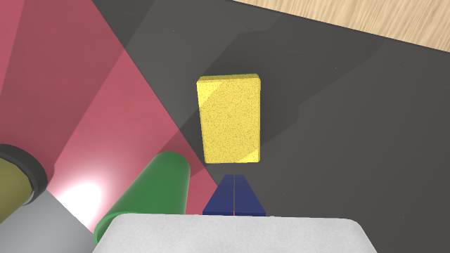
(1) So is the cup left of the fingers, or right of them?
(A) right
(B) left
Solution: B
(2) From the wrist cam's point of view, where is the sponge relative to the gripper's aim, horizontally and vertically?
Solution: left: 0.5 cm, up: 0.6 cm
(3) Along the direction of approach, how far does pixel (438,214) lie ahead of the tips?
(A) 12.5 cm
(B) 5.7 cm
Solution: A
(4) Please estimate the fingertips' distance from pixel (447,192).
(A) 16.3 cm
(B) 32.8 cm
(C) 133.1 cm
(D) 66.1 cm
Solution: B
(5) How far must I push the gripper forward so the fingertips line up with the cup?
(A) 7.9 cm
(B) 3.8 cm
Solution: B
